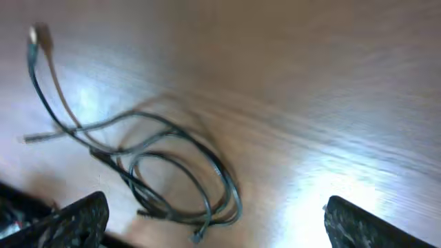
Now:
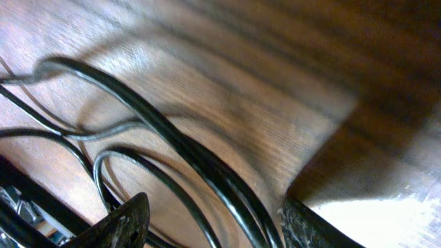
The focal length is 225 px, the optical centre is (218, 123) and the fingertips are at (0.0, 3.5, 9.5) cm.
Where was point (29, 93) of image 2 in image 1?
[90, 136]
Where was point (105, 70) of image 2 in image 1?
[149, 113]
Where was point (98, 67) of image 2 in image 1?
[145, 112]
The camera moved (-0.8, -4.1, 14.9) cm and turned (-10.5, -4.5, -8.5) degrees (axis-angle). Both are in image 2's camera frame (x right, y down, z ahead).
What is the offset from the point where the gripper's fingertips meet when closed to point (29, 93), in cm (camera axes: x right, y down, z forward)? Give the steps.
Match in image 1: (90, 136)
Lens distortion: small
Corrected for the turn = (90, 136) rotated by (10.5, 4.5, 8.5) degrees = (113, 78)
Disparity in x = 113 − 29 = 84 px
Pixels from centre = 113 − 218 = -105 px
Depth = (focal length × move right − pixels from centre × move ahead) / disparity = (225 × (-0.8) − (-105) × 14.9) / 84 = (-180 − (-1564.5)) / 84 = 1384.5 / 84 = 16.5 cm
Right of the camera ≈ -14.1 cm
Down from the camera ≈ -2.2 cm
Offset = (right, down, depth) − fingertips = (-14.1, -2.2, 16.5) − (0.0, 3.5, 9.5) = (-14.1, -5.7, 7.0) cm
Between the fingers? no
